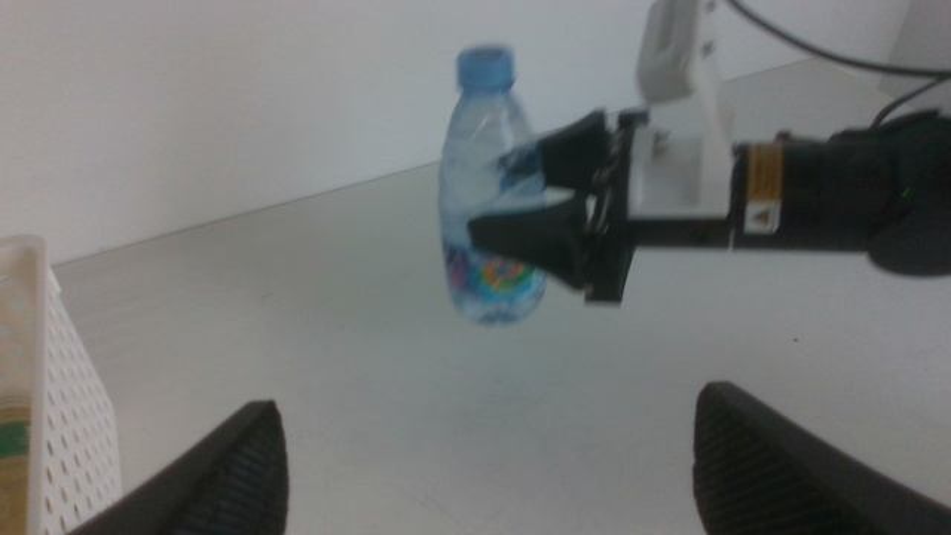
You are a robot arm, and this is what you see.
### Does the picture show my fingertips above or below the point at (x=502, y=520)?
Above.

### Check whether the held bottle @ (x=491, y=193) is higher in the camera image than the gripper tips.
Yes.

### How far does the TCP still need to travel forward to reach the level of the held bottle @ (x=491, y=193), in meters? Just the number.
0.273

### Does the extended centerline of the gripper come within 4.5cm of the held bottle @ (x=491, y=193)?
Yes.

